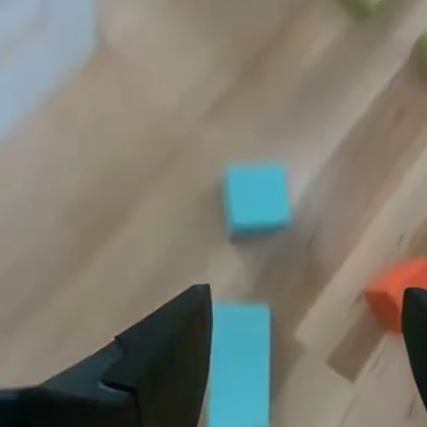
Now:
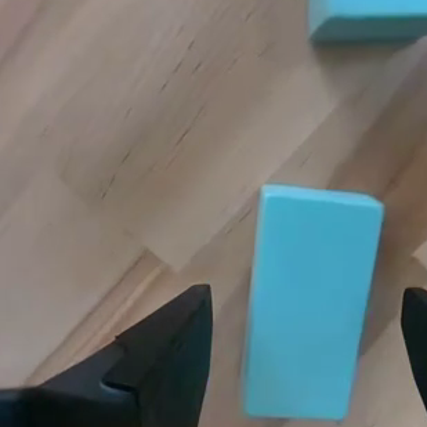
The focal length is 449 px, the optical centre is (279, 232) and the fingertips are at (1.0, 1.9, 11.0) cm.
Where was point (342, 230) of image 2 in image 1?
[252, 319]
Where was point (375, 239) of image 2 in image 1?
[268, 326]
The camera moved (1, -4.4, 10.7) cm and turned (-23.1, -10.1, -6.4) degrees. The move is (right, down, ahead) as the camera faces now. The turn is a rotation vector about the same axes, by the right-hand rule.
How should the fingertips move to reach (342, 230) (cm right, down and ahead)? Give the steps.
Match in image 1: (252, 319)
Lens distortion: small
Without the rotation = (252, 319) rotated by (23.1, 10.1, 6.4) degrees = (333, 136)
Disparity in y = 136 − 230 = -94 px
Pixels from centre = 136 − 232 = -96 px
Depth = (focal length × move down − pixels from centre × move ahead) ÷ disparity = (449 × (-4.4) − (-96) × 10.7) ÷ (-94) = (-1975.6 − (-1027.2)) ÷ (-94) = -948.4 ÷ (-94) = 10.1 cm
Right of the camera = (x − centre x) × depth ÷ focal length = (342 − 279) × 10.1 ÷ 449 = 1.4 cm
Down from the camera = (y − centre y) × depth ÷ focal length = (230 − 232) × 10.1 ÷ 449 = 0.0 cm
From the fingertips = (right, down, depth) − fingertips = (1.4, 0.0, 10.1) − (1.0, 1.9, 11.0) = (0.4, -1.9, -0.9) cm
If I closed now, would that point be between the fingertips? no
